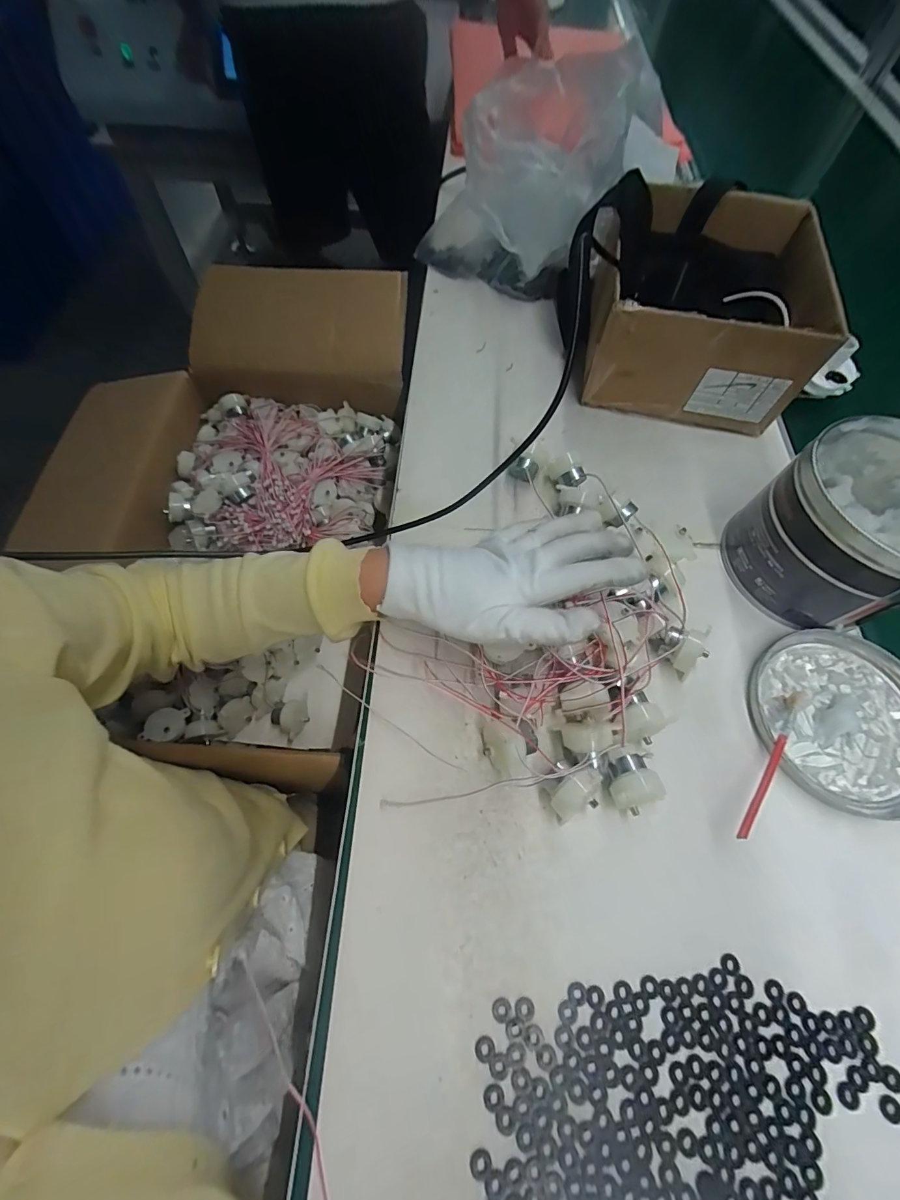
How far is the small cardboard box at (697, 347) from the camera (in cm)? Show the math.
Edge pixels: (586, 327), (848, 327)
True size ≈ 26.6 cm
Size in pixels = 848 - 586 = 262 px
Focal length ≈ 440 px
Distance from the camera = focal length * true size / size in pixels = 440 * 26.6 / 262 = 44.7 cm
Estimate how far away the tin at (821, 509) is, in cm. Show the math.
Edge pixels: (834, 423), (834, 629)
True size ≈ 15.7 cm
Size in pixels = 629 - 423 = 206 px
Distance from the camera = focal length * true size / size in pixels = 440 * 15.7 / 206 = 33.5 cm
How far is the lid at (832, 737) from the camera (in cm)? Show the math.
Edge pixels: (830, 630), (830, 806)
True size ≈ 12.8 cm
Size in pixels = 806 - 630 = 176 px
Distance from the camera = focal length * true size / size in pixels = 440 * 12.8 / 176 = 32.0 cm
